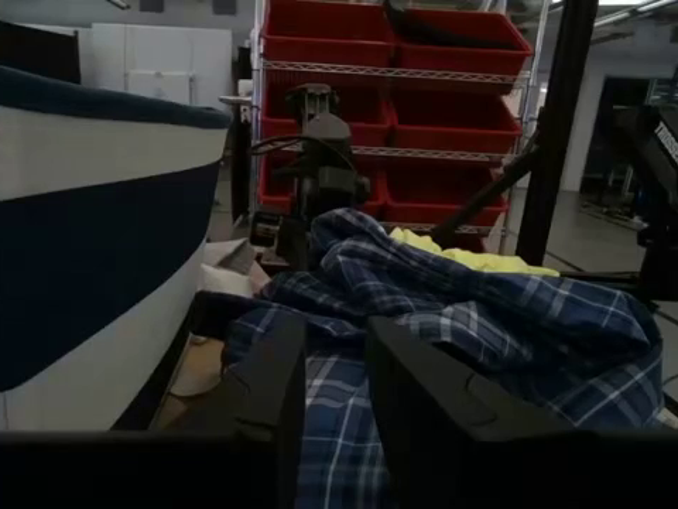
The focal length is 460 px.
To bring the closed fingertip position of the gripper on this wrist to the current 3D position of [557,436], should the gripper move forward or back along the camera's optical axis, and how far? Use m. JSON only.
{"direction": "back", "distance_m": 0.066}

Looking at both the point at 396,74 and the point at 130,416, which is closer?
the point at 130,416

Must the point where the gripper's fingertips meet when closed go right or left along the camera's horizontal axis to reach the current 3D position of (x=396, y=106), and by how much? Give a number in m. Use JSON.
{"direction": "right", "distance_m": 0.280}

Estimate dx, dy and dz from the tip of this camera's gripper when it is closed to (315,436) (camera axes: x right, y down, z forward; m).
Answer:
(-0.013, 0.070, 0.115)

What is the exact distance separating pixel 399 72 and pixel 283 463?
2386 mm

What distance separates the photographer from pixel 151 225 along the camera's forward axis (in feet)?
0.69

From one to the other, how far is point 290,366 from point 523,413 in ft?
0.12

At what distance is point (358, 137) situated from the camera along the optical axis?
2.23 m

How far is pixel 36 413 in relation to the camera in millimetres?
149

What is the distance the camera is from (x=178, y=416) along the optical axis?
0.37 meters

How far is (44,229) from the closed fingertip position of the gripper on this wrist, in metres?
0.10

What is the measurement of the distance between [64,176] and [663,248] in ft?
2.96

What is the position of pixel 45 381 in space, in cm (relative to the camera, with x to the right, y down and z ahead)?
(-10.3, 4.5, 15.2)

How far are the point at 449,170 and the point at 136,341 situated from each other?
91.98 inches

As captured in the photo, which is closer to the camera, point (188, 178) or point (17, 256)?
point (17, 256)

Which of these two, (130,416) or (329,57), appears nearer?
(130,416)

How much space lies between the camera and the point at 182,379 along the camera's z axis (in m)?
0.42

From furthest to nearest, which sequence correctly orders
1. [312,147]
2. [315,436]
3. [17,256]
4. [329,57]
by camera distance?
1. [329,57]
2. [312,147]
3. [315,436]
4. [17,256]

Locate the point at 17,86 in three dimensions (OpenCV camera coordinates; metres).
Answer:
(-0.087, -0.045, 0.116)

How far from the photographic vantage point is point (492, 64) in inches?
89.75

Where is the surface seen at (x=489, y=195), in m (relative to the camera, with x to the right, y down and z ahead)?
(0.237, -0.093, 0.752)

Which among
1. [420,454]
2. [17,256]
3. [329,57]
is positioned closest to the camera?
[420,454]

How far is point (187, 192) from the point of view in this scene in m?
0.25

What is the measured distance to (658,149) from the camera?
75.6 cm

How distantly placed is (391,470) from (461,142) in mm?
2353

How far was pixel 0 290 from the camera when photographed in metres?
0.13

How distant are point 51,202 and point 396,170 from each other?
7.605ft
